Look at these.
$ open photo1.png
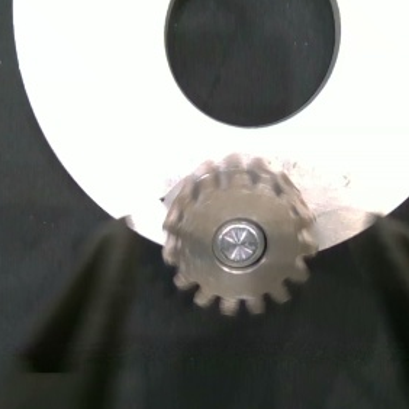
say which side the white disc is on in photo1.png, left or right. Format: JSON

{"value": "right"}

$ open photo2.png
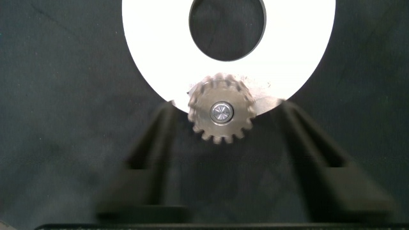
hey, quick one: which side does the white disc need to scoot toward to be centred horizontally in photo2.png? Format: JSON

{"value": "left"}

